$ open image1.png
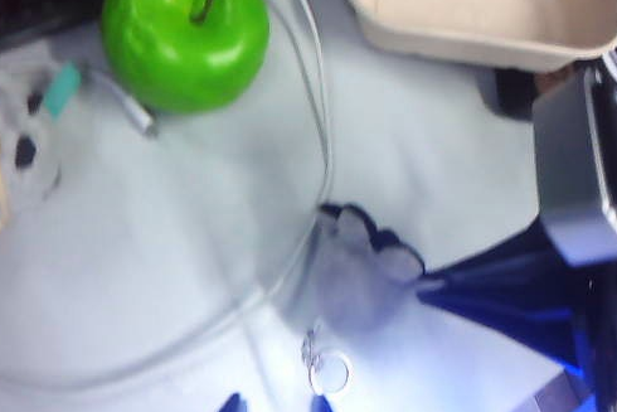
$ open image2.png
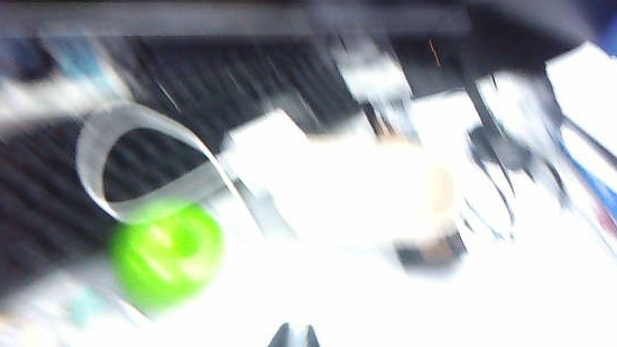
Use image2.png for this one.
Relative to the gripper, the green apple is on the left.
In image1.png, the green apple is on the left.
